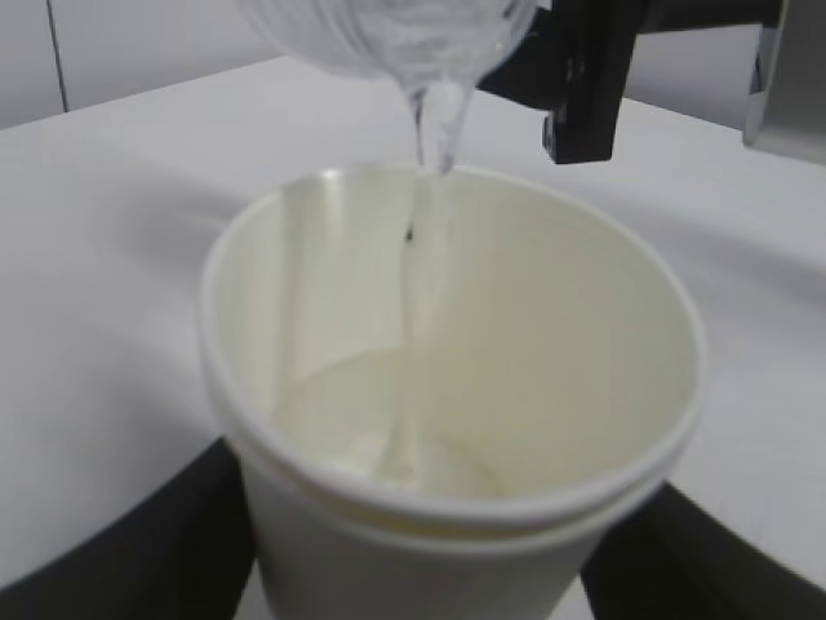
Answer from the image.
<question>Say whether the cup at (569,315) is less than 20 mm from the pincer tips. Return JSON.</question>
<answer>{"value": false}</answer>
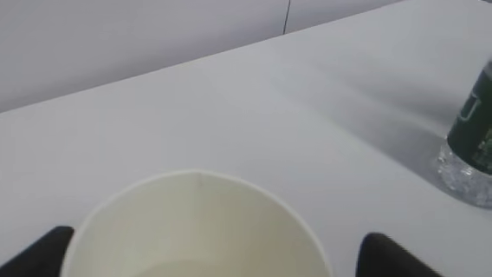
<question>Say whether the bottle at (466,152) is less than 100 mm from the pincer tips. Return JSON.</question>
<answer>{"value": false}</answer>
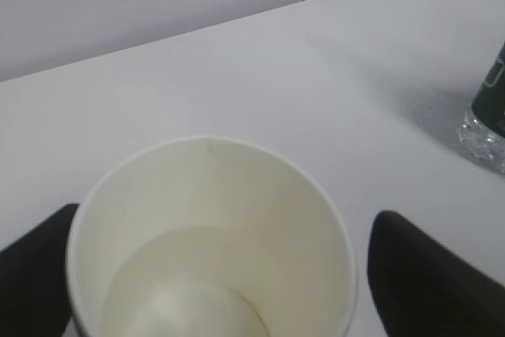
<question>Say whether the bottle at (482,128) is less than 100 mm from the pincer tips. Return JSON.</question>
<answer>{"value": false}</answer>
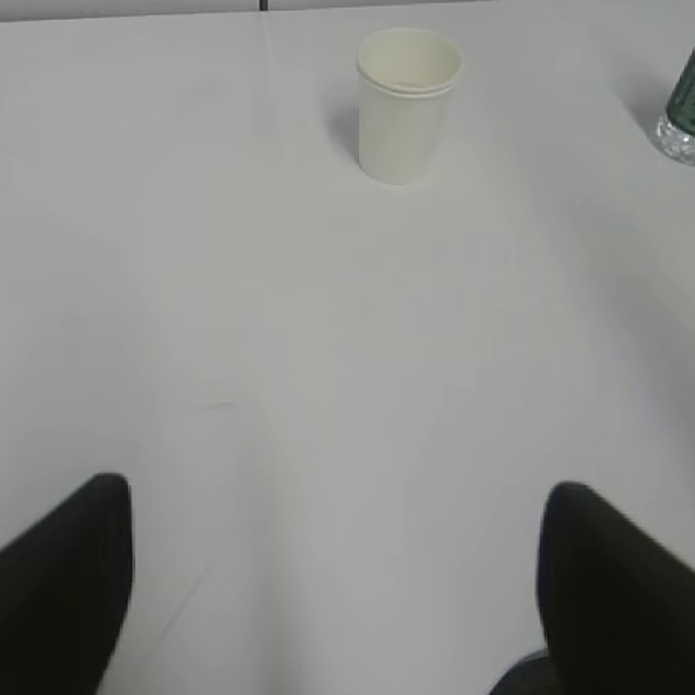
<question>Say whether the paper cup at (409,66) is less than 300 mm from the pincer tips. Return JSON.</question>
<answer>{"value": false}</answer>
